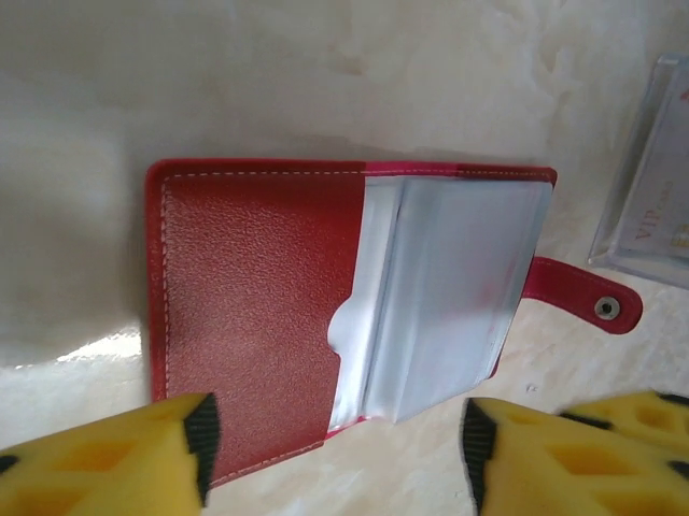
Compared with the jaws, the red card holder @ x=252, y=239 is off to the left.
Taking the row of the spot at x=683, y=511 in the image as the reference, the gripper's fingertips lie above it.
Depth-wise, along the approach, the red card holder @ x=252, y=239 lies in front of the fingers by 29 mm.
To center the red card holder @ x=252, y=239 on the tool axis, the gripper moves 22 mm left and 30 mm up.
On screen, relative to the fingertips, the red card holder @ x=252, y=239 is higher.
